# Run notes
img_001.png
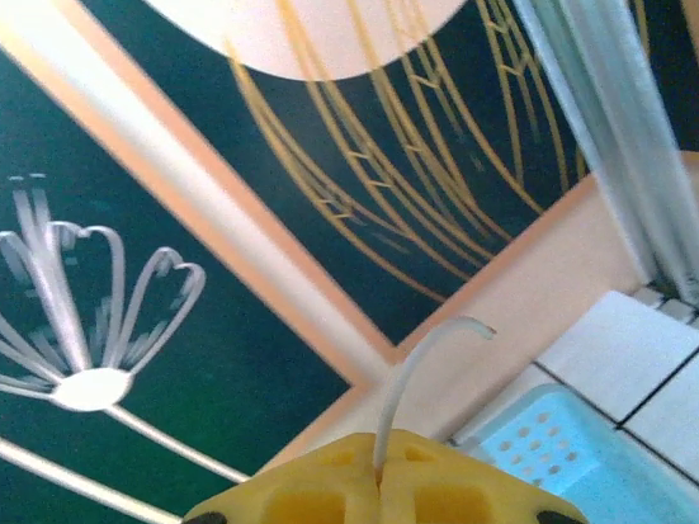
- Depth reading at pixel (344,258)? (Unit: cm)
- About 34.5 centimeters
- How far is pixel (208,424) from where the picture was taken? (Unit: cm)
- About 35.1 centimeters
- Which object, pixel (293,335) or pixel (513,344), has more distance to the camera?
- Pixel (513,344)
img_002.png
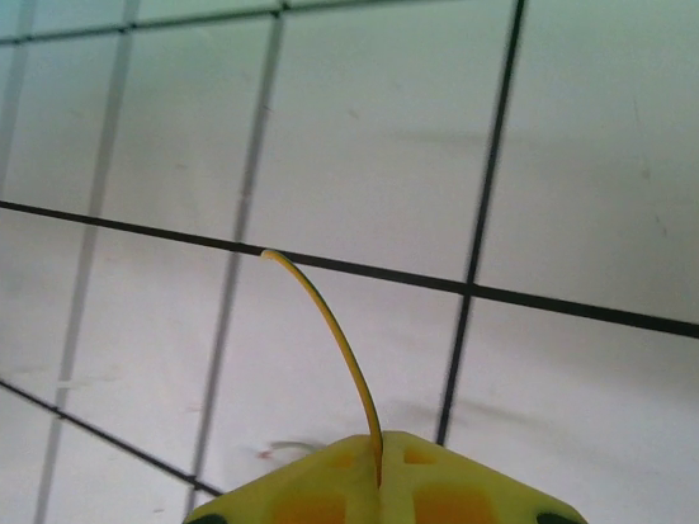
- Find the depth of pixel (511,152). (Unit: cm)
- About 15.7 centimeters
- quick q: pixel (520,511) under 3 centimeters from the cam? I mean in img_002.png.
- No
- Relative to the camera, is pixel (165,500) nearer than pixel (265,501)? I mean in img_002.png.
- No
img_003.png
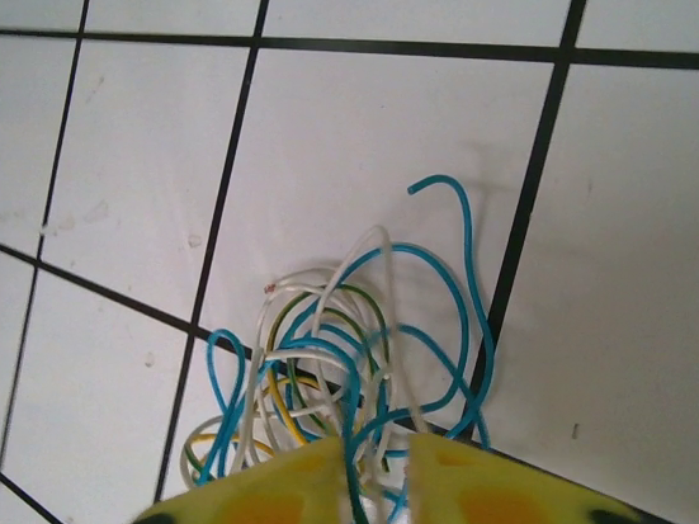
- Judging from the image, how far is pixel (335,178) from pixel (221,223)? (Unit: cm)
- About 4.6 centimeters
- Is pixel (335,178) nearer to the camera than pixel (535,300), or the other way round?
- Pixel (535,300)
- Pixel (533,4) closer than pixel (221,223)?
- Yes
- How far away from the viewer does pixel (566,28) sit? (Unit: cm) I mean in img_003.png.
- About 12.1 centimeters
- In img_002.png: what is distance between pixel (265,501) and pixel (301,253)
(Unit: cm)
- About 13.1 centimeters
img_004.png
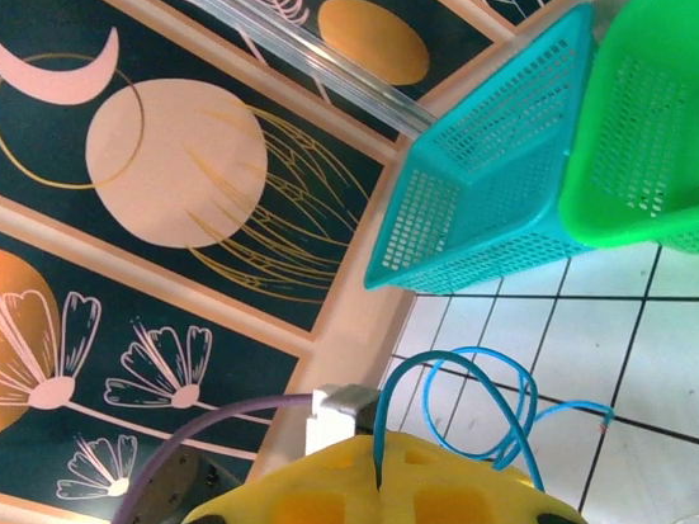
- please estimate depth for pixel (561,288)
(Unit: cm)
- About 49.0 centimeters
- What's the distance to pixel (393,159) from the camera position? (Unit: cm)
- About 86.4 centimeters
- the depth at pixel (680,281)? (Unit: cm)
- About 37.5 centimeters
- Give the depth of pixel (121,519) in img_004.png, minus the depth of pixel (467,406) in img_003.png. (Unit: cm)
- 15.4 centimeters
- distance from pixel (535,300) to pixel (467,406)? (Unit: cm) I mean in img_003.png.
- About 3.2 centimeters
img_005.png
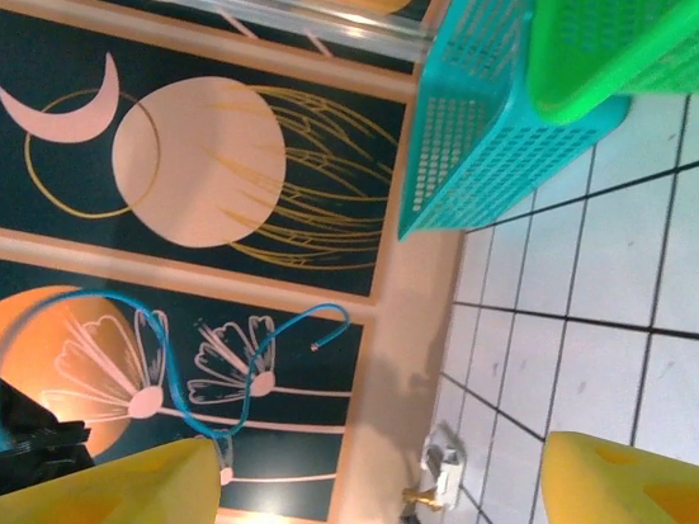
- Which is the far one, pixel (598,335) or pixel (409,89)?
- Pixel (409,89)
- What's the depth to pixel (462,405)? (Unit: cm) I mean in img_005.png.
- About 59.1 centimeters
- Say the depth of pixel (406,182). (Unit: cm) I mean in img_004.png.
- About 74.9 centimeters
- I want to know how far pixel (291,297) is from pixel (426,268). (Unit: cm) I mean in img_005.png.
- About 21.4 centimeters
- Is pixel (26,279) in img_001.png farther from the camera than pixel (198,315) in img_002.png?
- Yes
